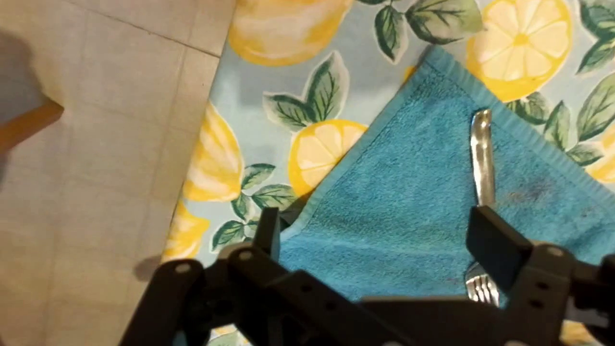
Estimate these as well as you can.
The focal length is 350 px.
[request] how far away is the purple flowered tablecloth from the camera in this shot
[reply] No purple flowered tablecloth in view, so I can't say.
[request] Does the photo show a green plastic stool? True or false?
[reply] false
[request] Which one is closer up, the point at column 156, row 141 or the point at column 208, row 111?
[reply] That's the point at column 208, row 111.
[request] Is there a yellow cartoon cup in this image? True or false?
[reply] false
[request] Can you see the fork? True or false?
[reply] true
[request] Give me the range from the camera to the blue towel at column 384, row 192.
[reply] It's about 0.273 metres away.
